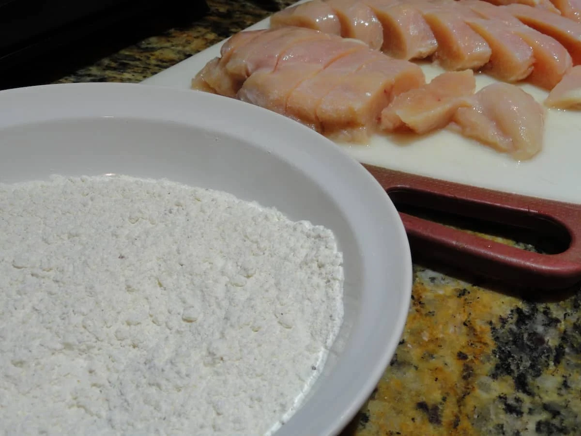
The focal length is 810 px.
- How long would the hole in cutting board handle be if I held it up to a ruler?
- About 8.8 centimeters
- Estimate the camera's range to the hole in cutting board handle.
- About 37.6 centimeters
